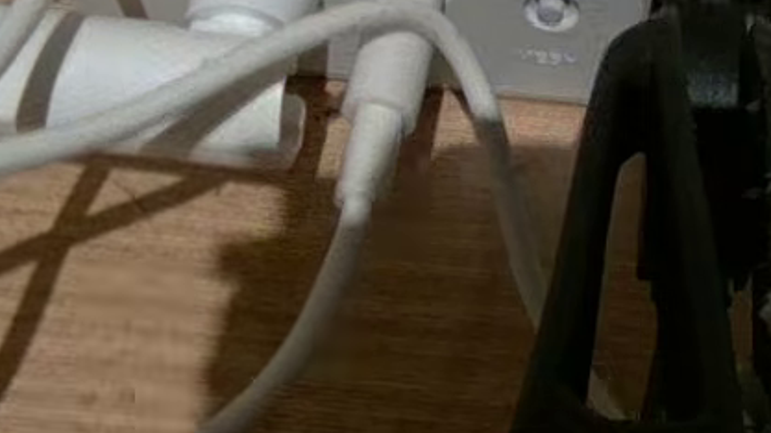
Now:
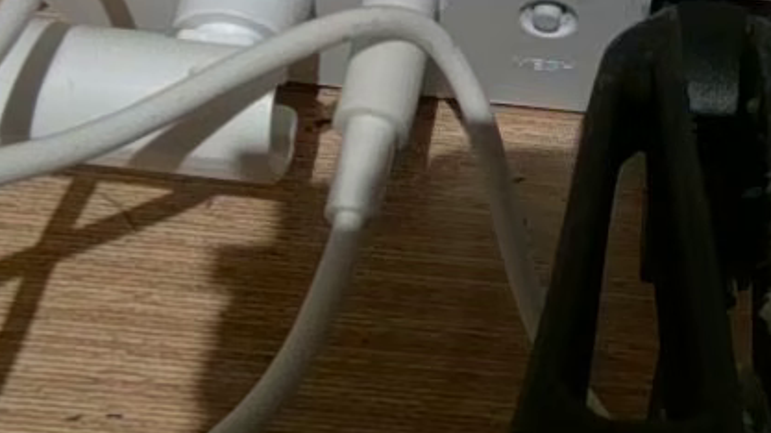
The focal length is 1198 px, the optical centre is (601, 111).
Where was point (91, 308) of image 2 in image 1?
[104, 292]
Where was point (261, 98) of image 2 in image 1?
[271, 88]
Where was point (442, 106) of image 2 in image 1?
[448, 97]
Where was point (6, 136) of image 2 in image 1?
[23, 124]
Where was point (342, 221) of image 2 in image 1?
[350, 208]
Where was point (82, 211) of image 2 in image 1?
[95, 198]
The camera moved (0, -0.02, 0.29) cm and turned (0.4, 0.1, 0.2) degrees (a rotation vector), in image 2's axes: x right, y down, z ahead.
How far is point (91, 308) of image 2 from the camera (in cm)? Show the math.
Match in image 1: (104, 292)
Lens distortion: small
With the camera's turn undone = (104, 292) rotated by (-0.4, -0.1, -0.2) degrees = (102, 302)
Parallax in x = 102 - 91 = 11 px
Pixels from centre = 102 - 601 = -499 px
Depth = (focal length * move right - pixels from centre * move ahead) / parallax = (1198 * 0 - (-499) * 0.29) / 11 = (0 - (-144.71)) / 11 = 144.71 / 11 = 13.2 cm
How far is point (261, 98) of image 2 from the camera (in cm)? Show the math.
Match in image 1: (271, 88)
Lens distortion: small
With the camera's turn undone = (271, 88) rotated by (-0.4, -0.1, -0.2) degrees = (269, 98)
Parallax in x = 269 - 261 = 8 px, too small to triangulate
Estimated depth: about 12.0 cm
